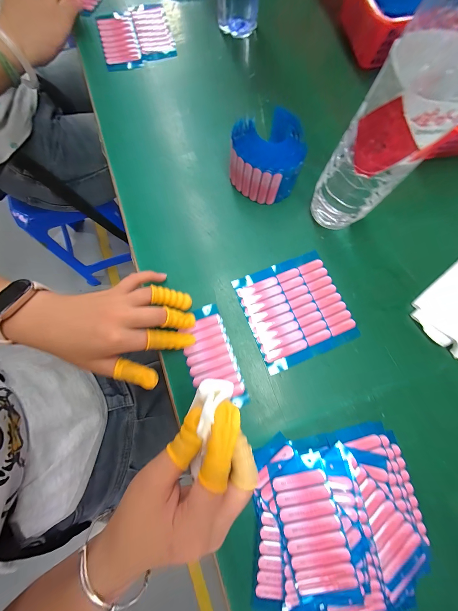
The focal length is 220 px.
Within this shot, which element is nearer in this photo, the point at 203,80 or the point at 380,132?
the point at 380,132

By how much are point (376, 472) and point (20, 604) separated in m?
0.39

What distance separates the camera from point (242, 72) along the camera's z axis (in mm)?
342

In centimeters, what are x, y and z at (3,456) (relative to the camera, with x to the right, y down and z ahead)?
(-20.4, 13.7, 19.9)

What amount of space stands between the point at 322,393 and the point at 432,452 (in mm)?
128

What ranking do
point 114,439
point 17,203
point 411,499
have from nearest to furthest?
point 411,499, point 114,439, point 17,203

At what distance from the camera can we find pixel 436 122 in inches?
5.97

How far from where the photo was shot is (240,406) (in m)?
0.24

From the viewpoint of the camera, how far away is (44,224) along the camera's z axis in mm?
651

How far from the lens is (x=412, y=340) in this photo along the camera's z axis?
0.26 metres

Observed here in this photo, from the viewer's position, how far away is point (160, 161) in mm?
319

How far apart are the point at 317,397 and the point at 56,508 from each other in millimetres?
336

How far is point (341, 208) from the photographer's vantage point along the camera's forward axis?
0.26 meters

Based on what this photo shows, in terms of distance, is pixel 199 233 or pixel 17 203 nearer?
pixel 199 233

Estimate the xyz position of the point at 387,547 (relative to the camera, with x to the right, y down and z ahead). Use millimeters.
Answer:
(146, 224, 204)

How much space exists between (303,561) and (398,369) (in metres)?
0.21

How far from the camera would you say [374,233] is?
292 mm

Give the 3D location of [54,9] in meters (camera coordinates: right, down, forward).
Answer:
(-0.247, -0.418, 0.311)

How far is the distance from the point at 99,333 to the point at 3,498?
0.539ft

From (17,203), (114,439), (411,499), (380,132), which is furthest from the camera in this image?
(17,203)

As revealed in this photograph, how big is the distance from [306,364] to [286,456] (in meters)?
0.10

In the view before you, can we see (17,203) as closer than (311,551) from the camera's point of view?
No

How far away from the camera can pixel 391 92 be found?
6.00 inches
